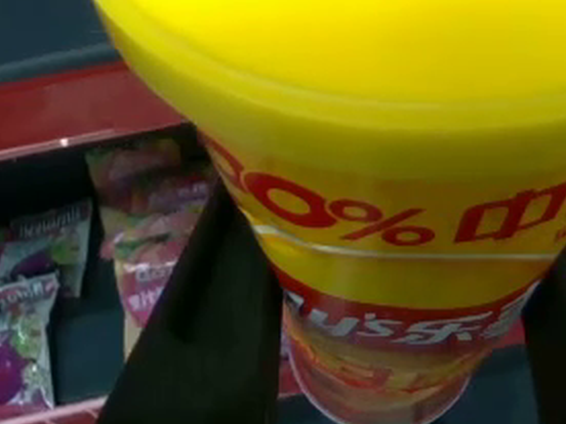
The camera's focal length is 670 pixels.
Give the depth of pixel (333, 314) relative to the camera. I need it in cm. It's 8.4 cm away.
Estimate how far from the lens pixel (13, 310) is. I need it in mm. 731 mm or so.
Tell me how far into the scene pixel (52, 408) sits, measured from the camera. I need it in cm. 68.7 cm.
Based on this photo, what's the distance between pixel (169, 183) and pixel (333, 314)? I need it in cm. It comes to 74.9 cm.
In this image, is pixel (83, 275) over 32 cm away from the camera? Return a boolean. True
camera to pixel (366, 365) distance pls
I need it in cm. 9.9 cm from the camera.
